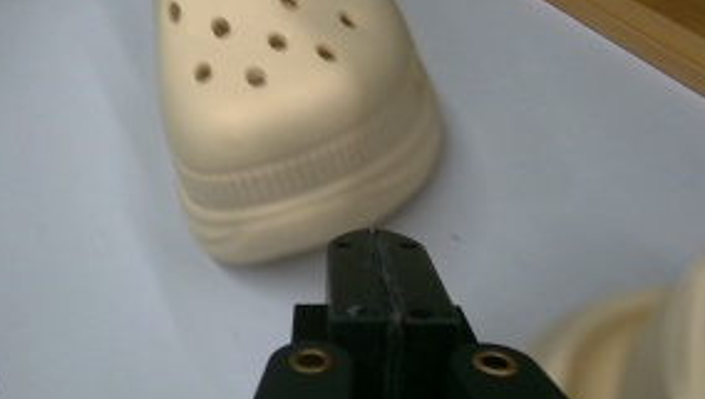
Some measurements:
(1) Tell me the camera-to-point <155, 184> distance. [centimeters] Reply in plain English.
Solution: I'd estimate 22.6 centimetres.
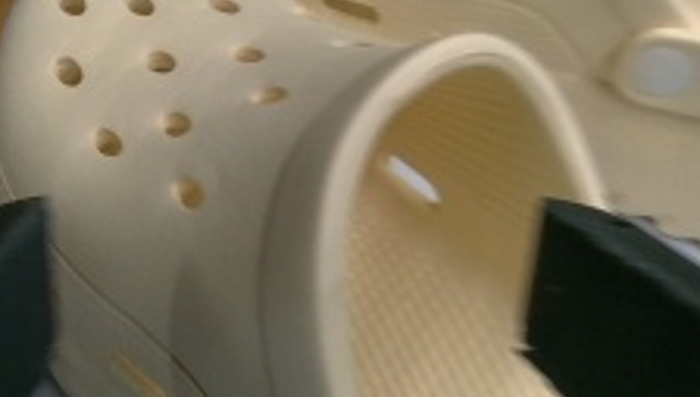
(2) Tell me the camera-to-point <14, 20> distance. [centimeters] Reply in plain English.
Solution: I'd estimate 15.7 centimetres.
